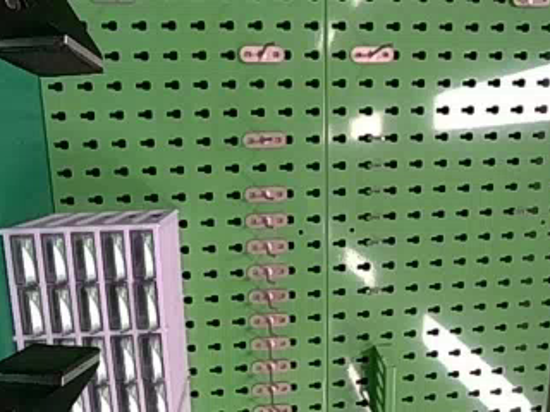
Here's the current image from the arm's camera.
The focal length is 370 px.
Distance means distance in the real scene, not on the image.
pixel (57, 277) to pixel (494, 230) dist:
0.780 metres
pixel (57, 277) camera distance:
0.528 metres
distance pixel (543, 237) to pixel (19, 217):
0.961 metres
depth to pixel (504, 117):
0.703 metres
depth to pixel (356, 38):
0.665 metres
